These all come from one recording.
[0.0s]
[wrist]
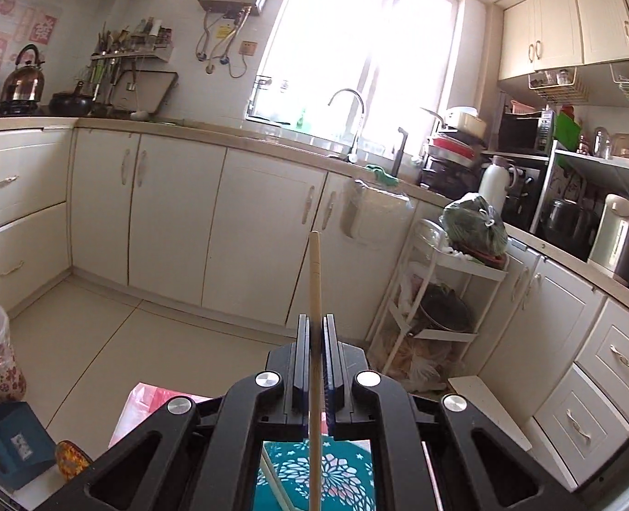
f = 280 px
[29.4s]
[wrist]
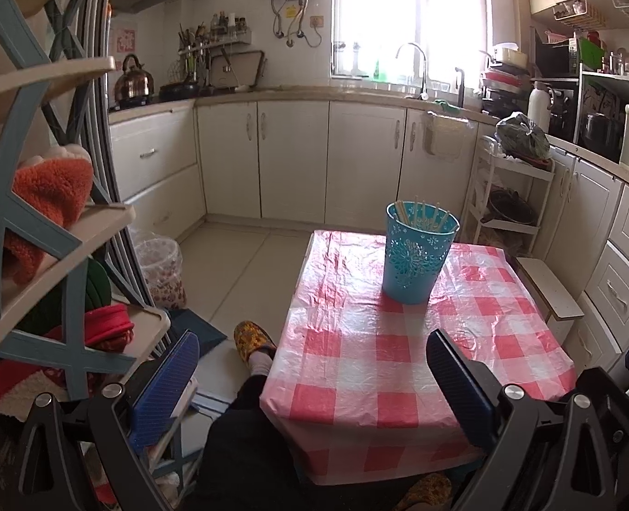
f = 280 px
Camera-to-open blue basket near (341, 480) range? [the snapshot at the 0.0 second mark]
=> 18.4 centimetres
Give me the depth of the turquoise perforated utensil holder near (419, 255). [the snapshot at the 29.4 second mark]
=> 44.2 centimetres
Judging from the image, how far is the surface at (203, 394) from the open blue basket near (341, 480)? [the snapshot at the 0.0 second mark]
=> 79.2 centimetres
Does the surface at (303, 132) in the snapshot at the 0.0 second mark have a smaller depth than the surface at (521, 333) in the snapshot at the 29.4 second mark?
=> no
